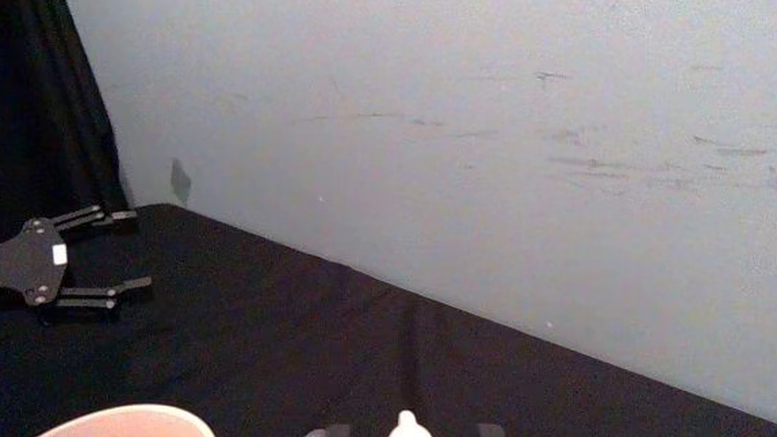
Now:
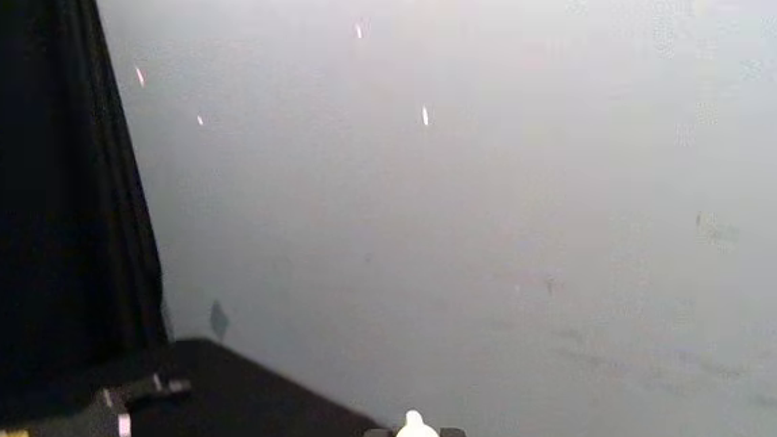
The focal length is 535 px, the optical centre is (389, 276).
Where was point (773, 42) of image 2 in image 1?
out of view
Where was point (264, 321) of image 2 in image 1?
[228, 173]
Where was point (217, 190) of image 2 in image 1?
[161, 22]
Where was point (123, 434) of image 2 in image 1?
[59, 263]
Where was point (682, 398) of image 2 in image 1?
[693, 192]
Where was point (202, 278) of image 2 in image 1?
[157, 134]
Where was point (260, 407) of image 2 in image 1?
[230, 261]
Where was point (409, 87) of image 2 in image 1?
out of view
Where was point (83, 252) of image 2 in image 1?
[20, 112]
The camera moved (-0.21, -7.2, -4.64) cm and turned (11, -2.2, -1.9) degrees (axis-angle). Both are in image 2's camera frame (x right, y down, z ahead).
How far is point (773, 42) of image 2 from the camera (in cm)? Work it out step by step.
In image 1: out of view, so can't triangulate
Depth ≈ 30.3 cm
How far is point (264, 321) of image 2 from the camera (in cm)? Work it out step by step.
In image 1: (228, 173)
Lens distortion: small
With the camera's turn undone = (228, 173) rotated by (-11, 2.2, 1.9) degrees = (255, 273)
Disparity in y = 273 - 321 = -48 px
Pixels from centre = 273 - 276 = -3 px
Depth = (focal length * move down - pixels from centre * move ahead) / disparity = (535 * (-7.2) - (-3) * (-4.64)) / (-48) = (-3852 - 13.92) / (-48) = -3865.92 / (-48) = 80.5 cm
